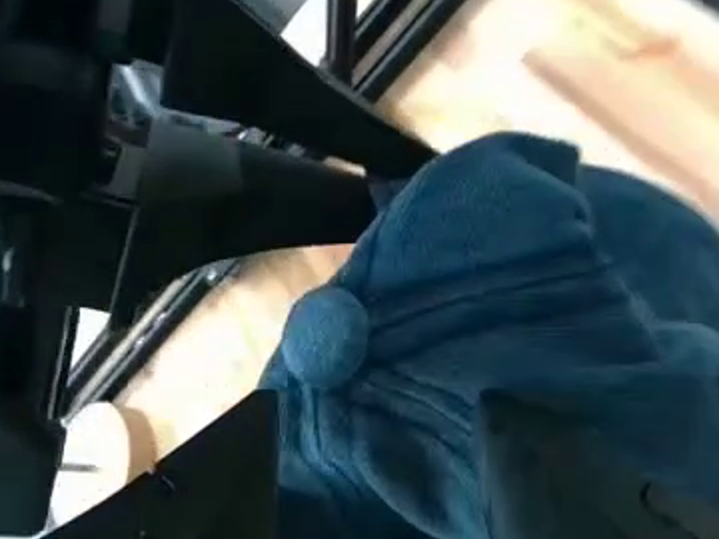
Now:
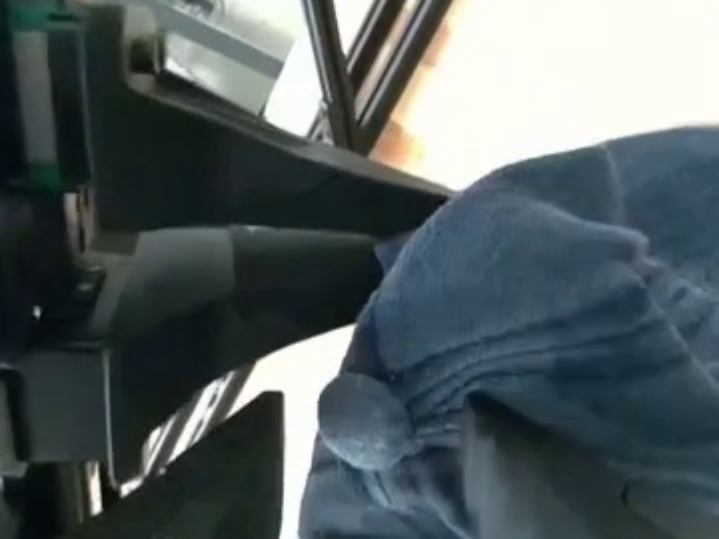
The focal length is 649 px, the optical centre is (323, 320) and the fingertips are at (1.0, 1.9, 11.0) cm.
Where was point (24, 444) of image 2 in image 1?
[34, 278]
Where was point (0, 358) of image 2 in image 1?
[58, 194]
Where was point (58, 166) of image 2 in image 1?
[126, 39]
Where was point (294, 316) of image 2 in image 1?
[291, 225]
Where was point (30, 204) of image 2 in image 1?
[94, 65]
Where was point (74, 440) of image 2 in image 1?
[72, 284]
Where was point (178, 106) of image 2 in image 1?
[252, 18]
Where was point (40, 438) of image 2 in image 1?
[46, 281]
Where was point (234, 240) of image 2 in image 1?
[240, 148]
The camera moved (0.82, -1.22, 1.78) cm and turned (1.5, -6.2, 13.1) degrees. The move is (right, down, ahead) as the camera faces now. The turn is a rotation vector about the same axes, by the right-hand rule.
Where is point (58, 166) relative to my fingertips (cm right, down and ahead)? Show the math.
In image 1: (126, 39)
Lens distortion: small
Without the rotation = (126, 39) rotated by (-1.5, 6.2, -13.1) degrees = (148, 109)
Shift in x = 148 - 58 = 90 px
Pixels from centre = 148 - 323 = -175 px
Depth = (focal length × move right - pixels from centre × move ahead) / shift = (649 × 0.82 - (-175) × 1.78) / 90 = (532.18 - (-311.5)) / 90 = 843.68 / 90 = 9.4 cm
Right of the camera = (x - centre x) × depth / focal length = (58 - 323) × 9.4 / 649 = -3.8 cm
Down from the camera = (y - centre y) × depth / focal length = (166 - 320) × 9.4 / 649 = -2.2 cm
Offset = (right, down, depth) - fingertips = (-3.8, -2.2, 9.4) - (1.0, 1.9, 11.0) = (-4.8, -4.1, -1.6) cm
Between the fingers? no
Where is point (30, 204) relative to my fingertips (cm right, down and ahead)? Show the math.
In image 1: (94, 65)
Lens distortion: small
Without the rotation = (94, 65) rotated by (-1.5, 6.2, -13.1) degrees = (124, 141)
Shift in x = 124 - 30 = 94 px
Pixels from centre = 124 - 323 = -199 px
Depth = (focal length × move right - pixels from centre × move ahead) / shift = (649 × 0.82 - (-199) × 1.78) / 94 = (532.18 - (-354.22)) / 94 = 886.4 / 94 = 9.4 cm
Right of the camera = (x - centre x) × depth / focal length = (30 - 323) × 9.4 / 649 = -4.2 cm
Down from the camera = (y - centre y) × depth / focal length = (204 - 320) × 9.4 / 649 = -1.7 cm
Offset = (right, down, depth) - fingertips = (-4.2, -1.7, 9.4) - (1.0, 1.9, 11.0) = (-5.2, -3.6, -1.6) cm
Between the fingers? no
